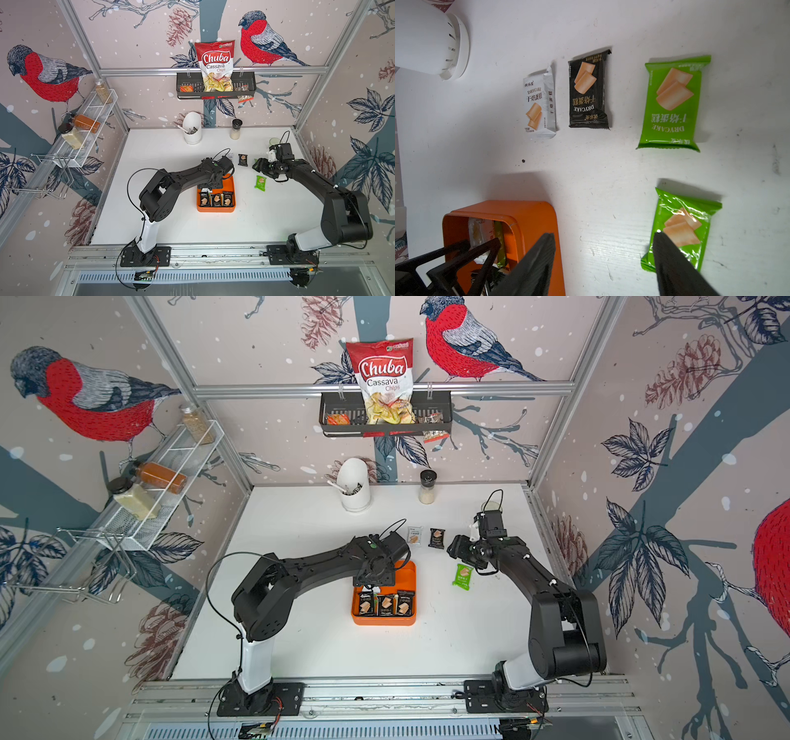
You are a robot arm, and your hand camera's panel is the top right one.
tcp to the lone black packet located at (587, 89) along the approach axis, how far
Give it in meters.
0.128m.
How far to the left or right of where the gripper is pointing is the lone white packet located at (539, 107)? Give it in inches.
3.3in to the left.
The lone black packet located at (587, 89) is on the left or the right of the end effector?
Left.
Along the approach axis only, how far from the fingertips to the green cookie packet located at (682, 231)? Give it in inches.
1.5in.
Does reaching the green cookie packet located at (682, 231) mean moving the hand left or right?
Right.
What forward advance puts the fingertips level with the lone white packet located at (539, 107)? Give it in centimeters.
15.4cm.
